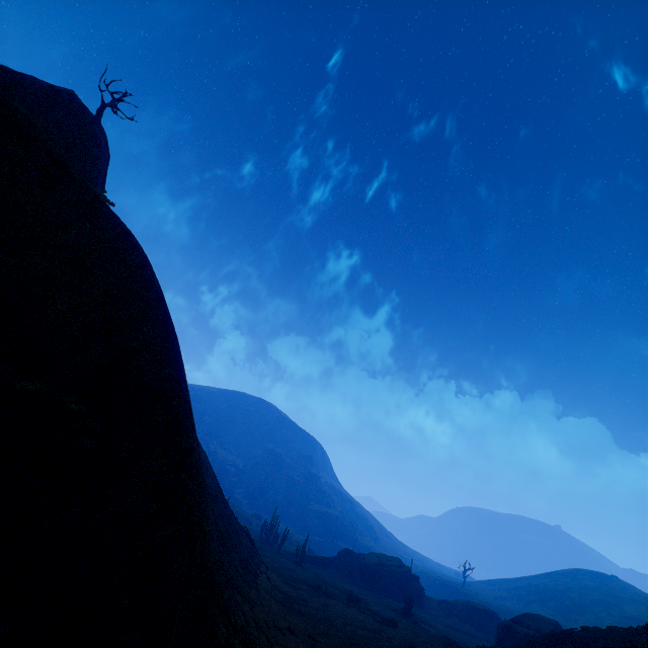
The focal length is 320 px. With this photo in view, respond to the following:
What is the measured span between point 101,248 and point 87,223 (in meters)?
1.14

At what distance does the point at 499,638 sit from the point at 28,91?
52.7 metres

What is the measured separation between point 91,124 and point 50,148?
1050cm

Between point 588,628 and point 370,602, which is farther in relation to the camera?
point 370,602

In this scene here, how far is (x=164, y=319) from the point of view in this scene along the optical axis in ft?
40.4

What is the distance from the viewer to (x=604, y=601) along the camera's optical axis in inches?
2776

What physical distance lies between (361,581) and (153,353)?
54.1 meters

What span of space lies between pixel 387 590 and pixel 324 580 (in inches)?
574

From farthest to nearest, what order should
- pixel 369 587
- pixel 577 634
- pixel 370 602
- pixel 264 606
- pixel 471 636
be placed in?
pixel 369 587 > pixel 471 636 > pixel 370 602 > pixel 577 634 > pixel 264 606

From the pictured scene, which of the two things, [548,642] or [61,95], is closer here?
[61,95]

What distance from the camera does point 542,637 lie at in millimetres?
20750

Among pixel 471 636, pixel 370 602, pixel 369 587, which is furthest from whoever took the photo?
pixel 369 587

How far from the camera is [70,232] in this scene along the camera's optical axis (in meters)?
10.8

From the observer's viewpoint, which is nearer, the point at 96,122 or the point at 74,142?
the point at 74,142

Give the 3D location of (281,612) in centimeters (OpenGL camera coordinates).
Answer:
(-242, -1657, -1864)

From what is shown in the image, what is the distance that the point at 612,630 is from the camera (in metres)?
19.1

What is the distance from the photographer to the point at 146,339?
36.6 ft

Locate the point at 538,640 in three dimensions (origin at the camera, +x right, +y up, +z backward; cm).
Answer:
(1358, -2007, -2055)

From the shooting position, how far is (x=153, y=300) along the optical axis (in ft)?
39.9

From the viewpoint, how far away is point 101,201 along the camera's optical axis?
12758 mm

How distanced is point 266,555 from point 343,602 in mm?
15859

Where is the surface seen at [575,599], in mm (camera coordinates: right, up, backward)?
(55379, -60727, -71312)

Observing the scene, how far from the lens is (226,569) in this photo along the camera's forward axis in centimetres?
1473
